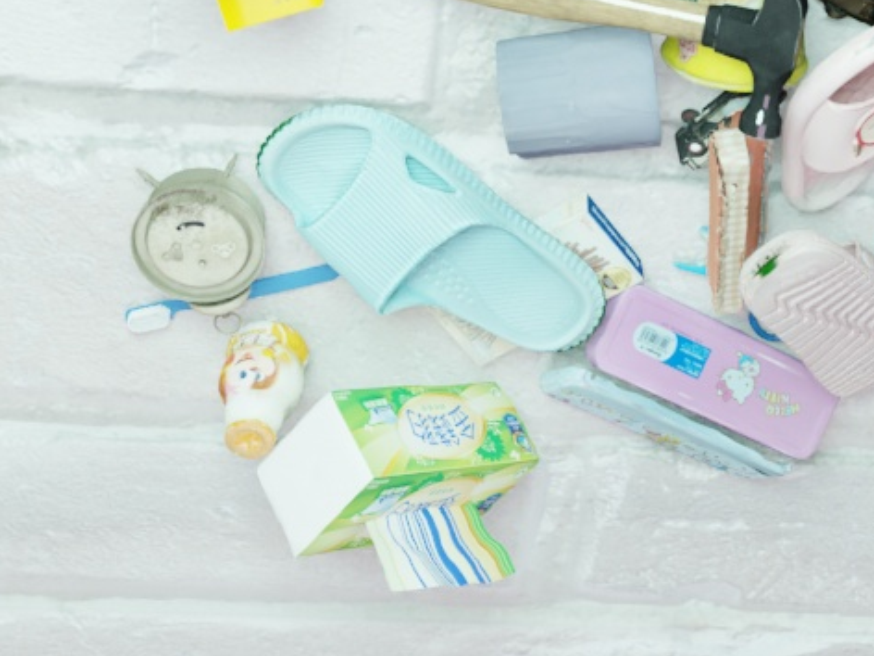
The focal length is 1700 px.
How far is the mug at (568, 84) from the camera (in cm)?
115.6
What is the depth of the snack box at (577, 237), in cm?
126.6
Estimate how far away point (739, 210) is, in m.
1.159
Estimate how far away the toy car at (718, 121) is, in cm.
118.5
